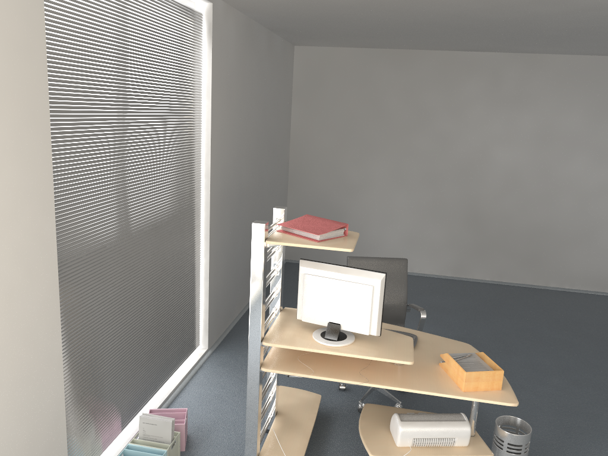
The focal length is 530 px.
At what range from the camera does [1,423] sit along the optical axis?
219 cm

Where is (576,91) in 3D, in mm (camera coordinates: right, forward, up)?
(3371, 6506, 1691)

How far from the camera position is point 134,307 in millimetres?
3402

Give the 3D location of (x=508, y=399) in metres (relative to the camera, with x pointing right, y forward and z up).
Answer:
(1.08, 2.78, -0.91)

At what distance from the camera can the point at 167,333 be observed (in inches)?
156

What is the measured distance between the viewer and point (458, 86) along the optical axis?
266 inches

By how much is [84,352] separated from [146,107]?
1521 millimetres

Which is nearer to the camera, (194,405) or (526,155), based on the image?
(194,405)

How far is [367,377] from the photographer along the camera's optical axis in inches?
115

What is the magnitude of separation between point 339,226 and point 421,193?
14.4 feet

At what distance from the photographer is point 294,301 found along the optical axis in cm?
607

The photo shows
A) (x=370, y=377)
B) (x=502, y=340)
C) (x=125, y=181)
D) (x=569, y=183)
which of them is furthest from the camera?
(x=569, y=183)

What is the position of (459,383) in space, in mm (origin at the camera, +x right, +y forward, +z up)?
(848, 2875, -848)

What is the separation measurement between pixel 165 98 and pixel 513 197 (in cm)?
499

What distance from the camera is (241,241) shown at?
5401 mm

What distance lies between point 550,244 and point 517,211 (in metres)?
0.62

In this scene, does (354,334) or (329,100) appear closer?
(354,334)

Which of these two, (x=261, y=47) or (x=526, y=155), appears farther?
(x=526, y=155)

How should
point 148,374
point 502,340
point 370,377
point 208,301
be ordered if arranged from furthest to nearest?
point 502,340, point 208,301, point 148,374, point 370,377

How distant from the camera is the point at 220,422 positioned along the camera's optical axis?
3690mm

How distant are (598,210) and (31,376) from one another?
6705 millimetres

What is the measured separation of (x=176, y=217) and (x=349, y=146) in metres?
3.75

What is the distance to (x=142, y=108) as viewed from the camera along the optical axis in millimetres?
3264
